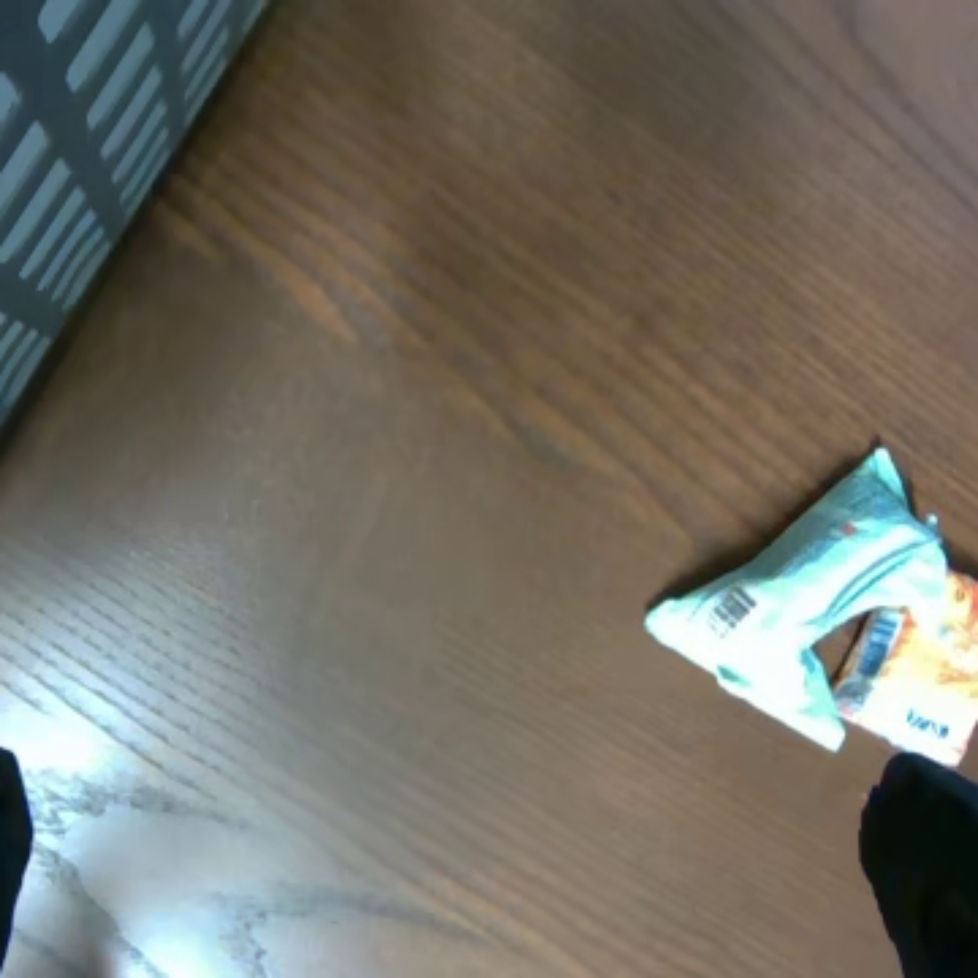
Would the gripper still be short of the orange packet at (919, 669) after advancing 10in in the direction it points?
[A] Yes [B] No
[B]
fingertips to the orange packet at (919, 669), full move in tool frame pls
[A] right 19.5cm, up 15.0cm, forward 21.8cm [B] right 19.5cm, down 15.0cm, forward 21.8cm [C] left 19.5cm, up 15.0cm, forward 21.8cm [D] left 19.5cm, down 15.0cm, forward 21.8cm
[B]
